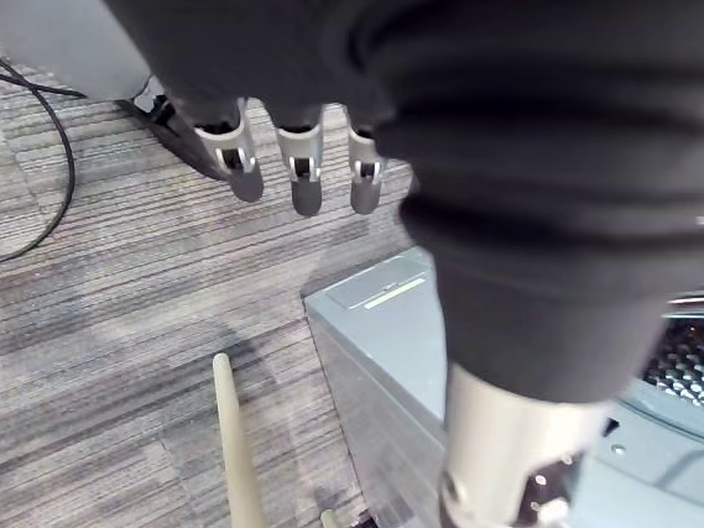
Compute the depth of pixel (103, 351) in camera coordinates. [centimeters]
50.9 centimetres
Depth of pixel (540, 292) from the viewer (centimeters)?
4.7 centimetres
what is distance of pixel (224, 151) to the camera
[centimeters]
13.7 centimetres
Please tell me the depth of pixel (234, 68) as seen from the camera. [centimeters]
6.9 centimetres
depth of pixel (520, 433)
[centimeters]
6.7 centimetres
Let me check the distance from pixel (171, 306) to pixel (224, 151). [centimeters]
45.6 centimetres
Distance from pixel (540, 292) to pixel (103, 351) (centimeters)?
59.4 centimetres
